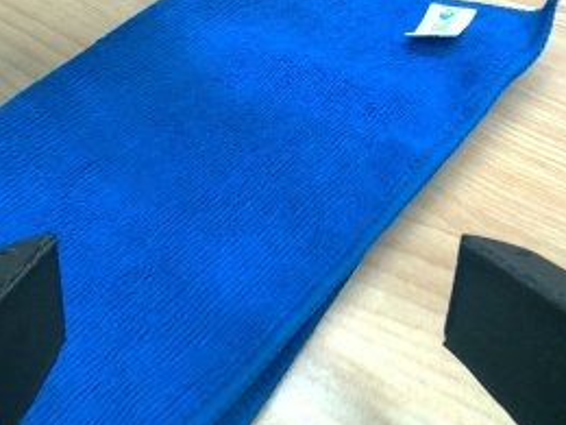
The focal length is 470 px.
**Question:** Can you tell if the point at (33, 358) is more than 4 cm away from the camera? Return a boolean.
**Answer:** true

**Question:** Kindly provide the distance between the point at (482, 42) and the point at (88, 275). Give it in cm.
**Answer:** 18 cm

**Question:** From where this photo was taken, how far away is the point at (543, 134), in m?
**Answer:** 0.20 m

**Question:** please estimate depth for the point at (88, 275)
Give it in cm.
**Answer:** 15 cm

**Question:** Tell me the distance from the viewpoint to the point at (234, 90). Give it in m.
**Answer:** 0.20 m

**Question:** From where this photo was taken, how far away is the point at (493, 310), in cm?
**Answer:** 9 cm

